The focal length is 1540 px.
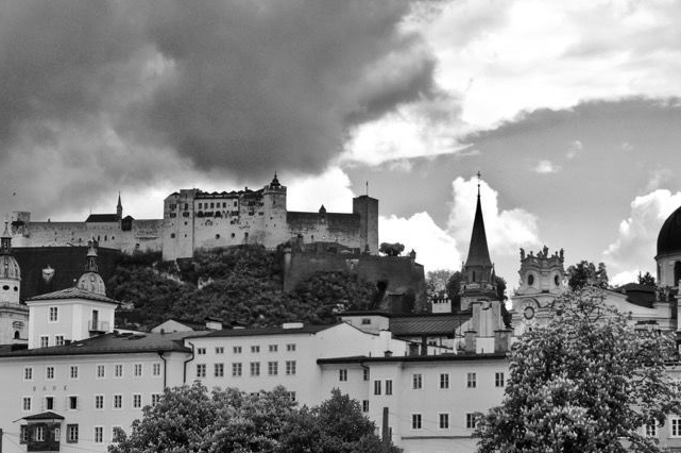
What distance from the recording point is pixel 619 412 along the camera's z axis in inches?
2947

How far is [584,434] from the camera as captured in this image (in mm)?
73327

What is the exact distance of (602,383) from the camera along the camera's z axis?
74982 mm

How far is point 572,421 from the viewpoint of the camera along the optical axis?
7309 cm

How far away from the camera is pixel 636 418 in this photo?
75271mm

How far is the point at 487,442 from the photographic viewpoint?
76126mm

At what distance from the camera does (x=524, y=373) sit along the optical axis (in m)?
76.4

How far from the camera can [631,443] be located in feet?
249

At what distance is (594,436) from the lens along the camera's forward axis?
7298 centimetres
